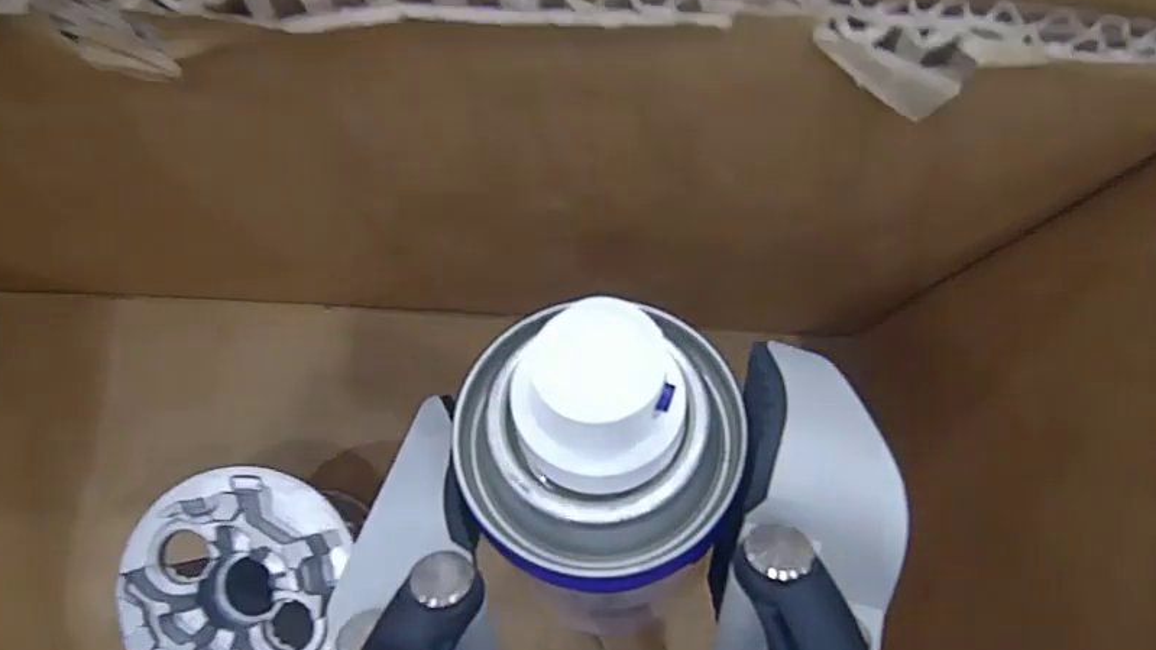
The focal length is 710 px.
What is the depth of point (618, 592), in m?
0.096
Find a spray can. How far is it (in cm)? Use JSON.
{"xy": [602, 426], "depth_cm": 8.5}
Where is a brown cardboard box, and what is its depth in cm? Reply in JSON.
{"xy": [1052, 277], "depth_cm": 13.2}
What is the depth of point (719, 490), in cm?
9.6
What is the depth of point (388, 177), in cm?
13.0
